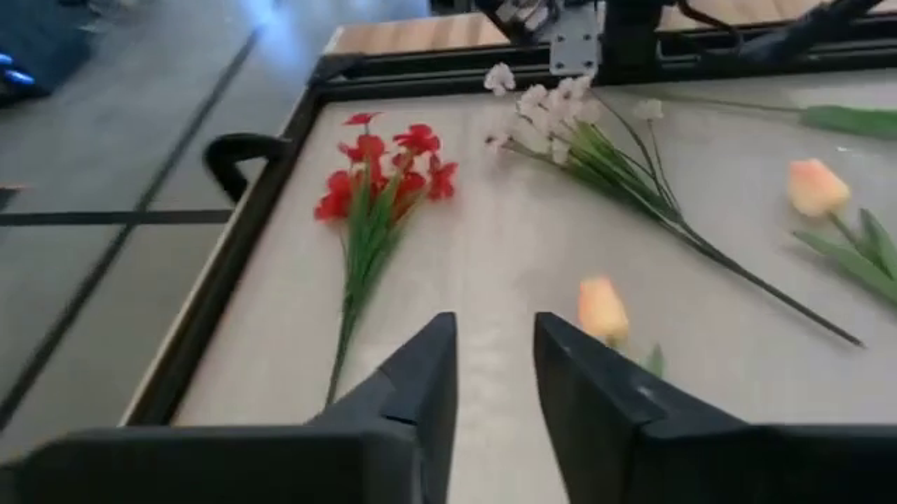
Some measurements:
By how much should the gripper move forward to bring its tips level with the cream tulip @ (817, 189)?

25.5 cm in the pointing direction.

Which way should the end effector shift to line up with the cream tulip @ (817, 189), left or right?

The answer is right.

